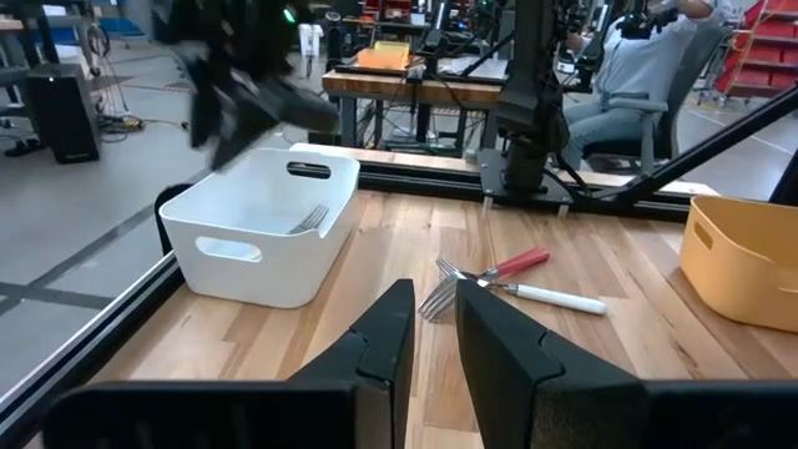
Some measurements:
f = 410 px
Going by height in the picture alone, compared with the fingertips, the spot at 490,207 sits higher.
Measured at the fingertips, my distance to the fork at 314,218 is 40.3 centimeters.
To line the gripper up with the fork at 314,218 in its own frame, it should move 11.7 centimeters left and 10.3 centimeters down.
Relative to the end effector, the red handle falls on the right.
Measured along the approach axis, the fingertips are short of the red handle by 32.2 centimeters.
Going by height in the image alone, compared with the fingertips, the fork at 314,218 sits higher.
